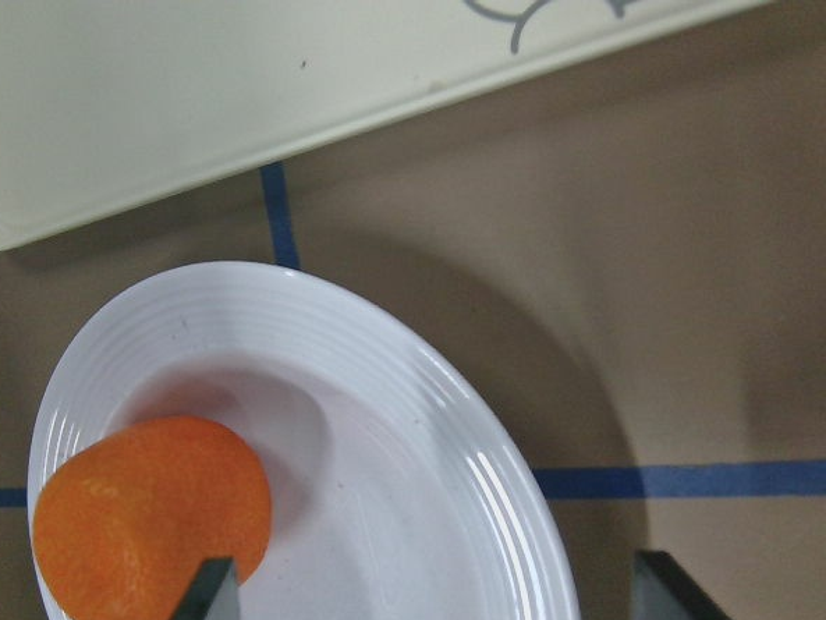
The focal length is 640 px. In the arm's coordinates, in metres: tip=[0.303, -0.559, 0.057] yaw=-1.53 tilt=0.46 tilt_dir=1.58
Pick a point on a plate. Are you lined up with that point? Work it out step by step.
Plate: pixel (415, 553)
Going straight down, the gripper lands at: (480, 520)
Offset right in the image ≈ -0.029 m
Offset up in the image ≈ -0.022 m
Image right, in the arm's axes = (cos(yaw), sin(yaw)) = (cos(-1.53), sin(-1.53)) = (0.041, -0.999)
Image up, in the arm's axes = (-sin(yaw), cos(yaw)) = (0.999, 0.041)
Move = offset right × image right + offset up × image up = -0.029 × (0.041, -0.999) + (-0.022) × (0.999, 0.041) = (-0.023, 0.028) m
Target = tip + move = (0.303, -0.559) + (-0.023, 0.028) = (0.280, -0.531) m
Length of the move = √((-0.023)² + 0.028²) = 0.036 m
Lined up (within 0.02 m)? 0.036 ≥ 0.02, so no
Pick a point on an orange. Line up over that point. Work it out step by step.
Orange: pixel (167, 495)
Going straight down, the gripper lands at: (480, 520)
Offset right in the image ≈ -0.093 m
Offset up in the image ≈ 0.005 m
Image right, in the arm's axes = (cos(yaw), sin(yaw)) = (cos(-1.53), sin(-1.53)) = (0.041, -0.999)
Image up, in the arm's axes = (-sin(yaw), cos(yaw)) = (0.999, 0.041)
Move = offset right × image right + offset up × image up = -0.093 × (0.041, -0.999) + 0.005 × (0.999, 0.041) = (0.001, 0.093) m
Target = tip + move = (0.303, -0.559) + (0.001, 0.093) = (0.304, -0.466) m
Length of the move = √(0.001² + 0.093²) = 0.093 m
Lined up to begin with (within 0.02 m)? 0.093 ≥ 0.02, so no
